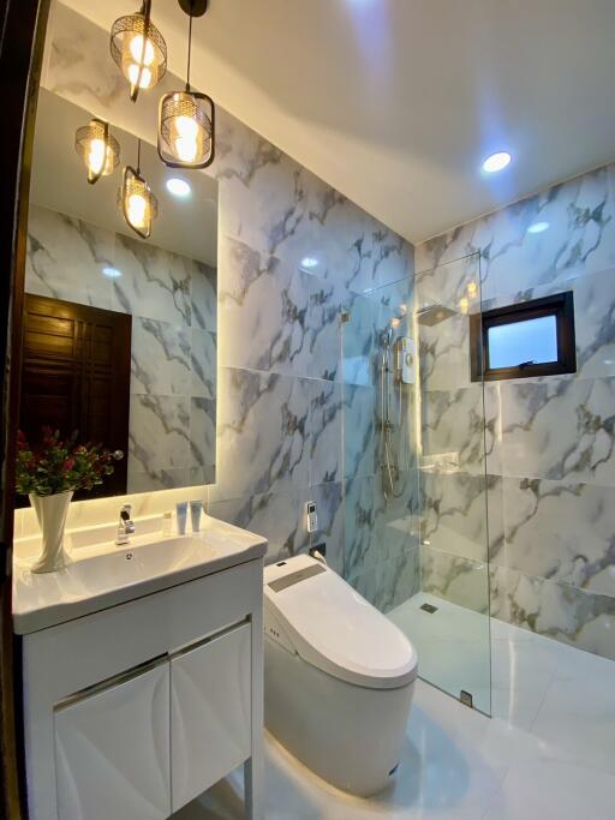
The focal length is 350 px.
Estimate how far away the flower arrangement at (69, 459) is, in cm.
94.4
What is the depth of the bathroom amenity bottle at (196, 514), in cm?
127.7
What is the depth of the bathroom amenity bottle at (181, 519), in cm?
125.0
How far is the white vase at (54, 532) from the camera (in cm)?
92.0
